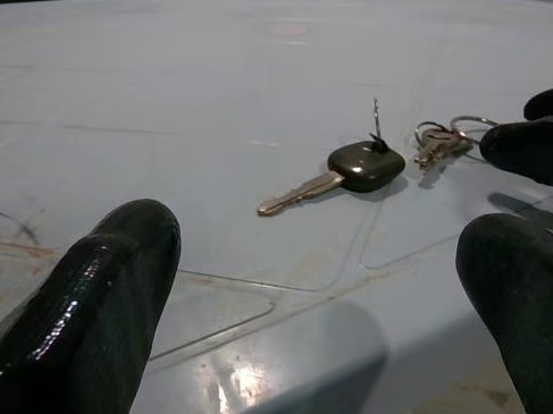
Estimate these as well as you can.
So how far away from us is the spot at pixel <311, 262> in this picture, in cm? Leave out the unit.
18
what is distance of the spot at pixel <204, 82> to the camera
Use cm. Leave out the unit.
37
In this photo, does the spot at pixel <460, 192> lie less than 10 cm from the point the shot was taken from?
Nope.
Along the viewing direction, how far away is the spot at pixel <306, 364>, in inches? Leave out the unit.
6
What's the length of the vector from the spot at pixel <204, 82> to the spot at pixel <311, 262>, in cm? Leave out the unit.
24
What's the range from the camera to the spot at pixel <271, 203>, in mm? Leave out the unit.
211
